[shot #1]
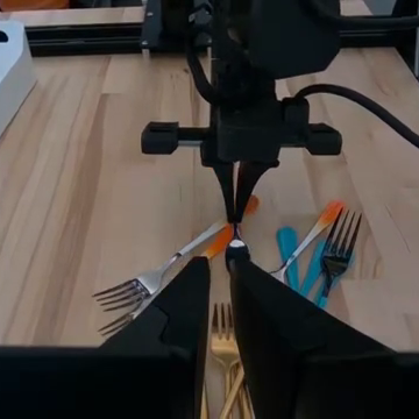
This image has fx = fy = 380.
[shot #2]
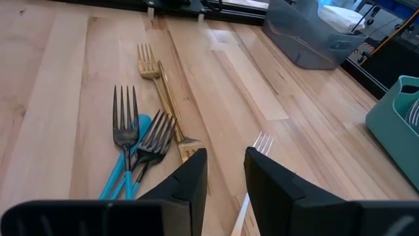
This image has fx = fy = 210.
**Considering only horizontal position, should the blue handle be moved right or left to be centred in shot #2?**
Right

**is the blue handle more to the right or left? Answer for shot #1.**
Right

